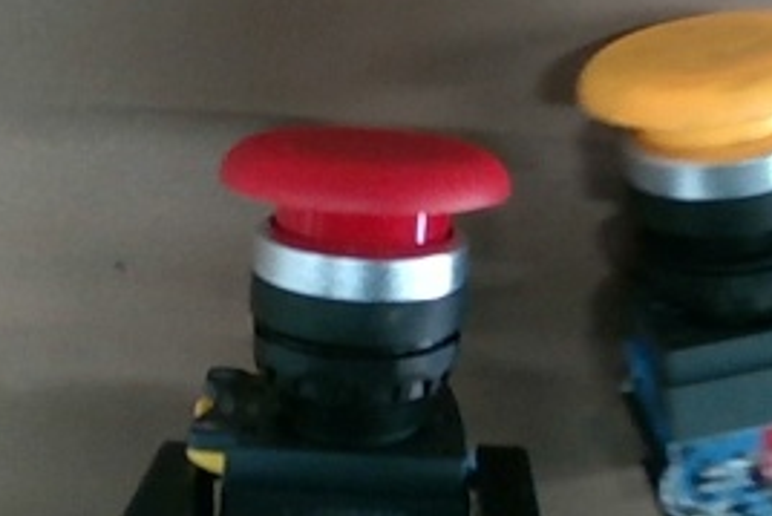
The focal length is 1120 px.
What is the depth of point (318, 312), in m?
0.142
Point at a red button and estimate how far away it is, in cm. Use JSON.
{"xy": [373, 191], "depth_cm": 14.1}
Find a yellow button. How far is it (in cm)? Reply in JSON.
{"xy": [718, 87], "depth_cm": 15.0}
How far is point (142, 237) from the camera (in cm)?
17.9
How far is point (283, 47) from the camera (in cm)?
17.3
